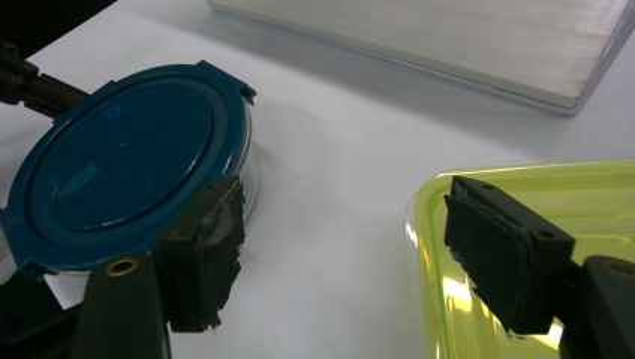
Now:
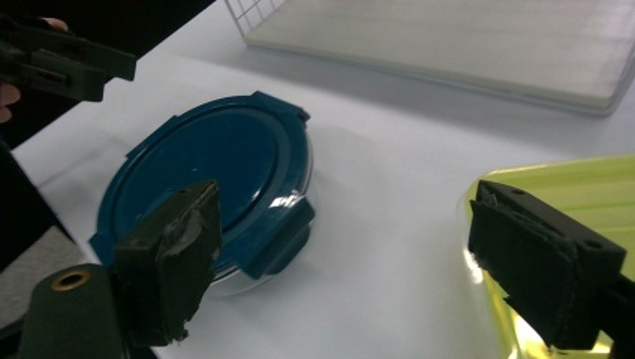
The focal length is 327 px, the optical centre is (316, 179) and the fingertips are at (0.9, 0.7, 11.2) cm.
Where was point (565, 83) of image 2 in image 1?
[535, 77]
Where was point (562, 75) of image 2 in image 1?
[533, 69]
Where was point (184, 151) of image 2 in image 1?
[115, 123]
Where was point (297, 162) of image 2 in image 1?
[232, 140]
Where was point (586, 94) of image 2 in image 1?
[554, 92]
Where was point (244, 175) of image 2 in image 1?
[176, 152]
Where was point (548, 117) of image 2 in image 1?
[514, 113]
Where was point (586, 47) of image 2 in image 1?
[560, 40]
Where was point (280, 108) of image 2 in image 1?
[224, 81]
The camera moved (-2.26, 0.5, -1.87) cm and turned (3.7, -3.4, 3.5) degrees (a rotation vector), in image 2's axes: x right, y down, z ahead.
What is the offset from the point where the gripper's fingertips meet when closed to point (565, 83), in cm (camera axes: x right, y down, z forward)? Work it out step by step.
Match in image 1: (535, 77)
Lens distortion: small
Without the rotation = (535, 77) rotated by (-3.7, 3.4, -3.5) degrees = (553, 82)
Disparity in x = 553 − 565 = -12 px
Pixels from centre = 553 − 316 = 237 px
Depth = (focal length × move right − pixels from centre × move ahead) / disparity = (327 × (-2.26) − 237 × (-1.87)) / (-12) = (-739.02 − (-443.19)) / (-12) = -295.83 / (-12) = 24.7 cm
Right of the camera ≈ 19.0 cm
Down from the camera ≈ -7.4 cm
Offset = (right, down, depth) − fingertips = (19.0, -7.4, 24.7) − (0.9, 0.7, 11.2) = (18.1, -8.1, 13.5) cm
Between the fingers? no
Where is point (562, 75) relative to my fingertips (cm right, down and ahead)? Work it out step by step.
Match in image 1: (533, 69)
Lens distortion: small
Without the rotation = (533, 69) rotated by (-3.7, 3.4, -3.5) degrees = (550, 74)
Disparity in x = 550 − 562 = -12 px
Pixels from centre = 550 − 316 = 234 px
Depth = (focal length × move right − pixels from centre × move ahead) / disparity = (327 × (-2.26) − 234 × (-1.87)) / (-12) = (-739.02 − (-437.58)) / (-12) = -301.44 / (-12) = 25.1 cm
Right of the camera ≈ 19.1 cm
Down from the camera ≈ -8.1 cm
Offset = (right, down, depth) − fingertips = (19.1, -8.1, 25.1) − (0.9, 0.7, 11.2) = (18.2, -8.8, 13.9) cm
Between the fingers? no
